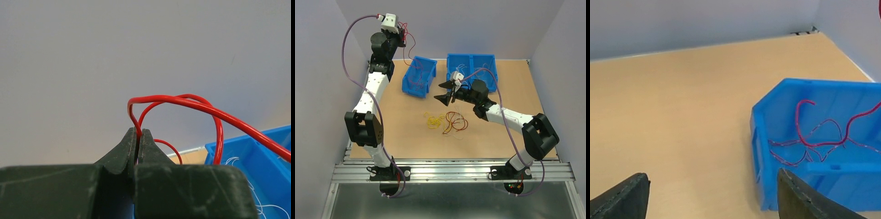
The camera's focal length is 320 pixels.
In the pointing direction, the distance still to close between the jaws and the tilted bin at [857, 175] is 10.4 cm.
With respect to the fingers, the tilted bin at [857, 175] is located on the right.
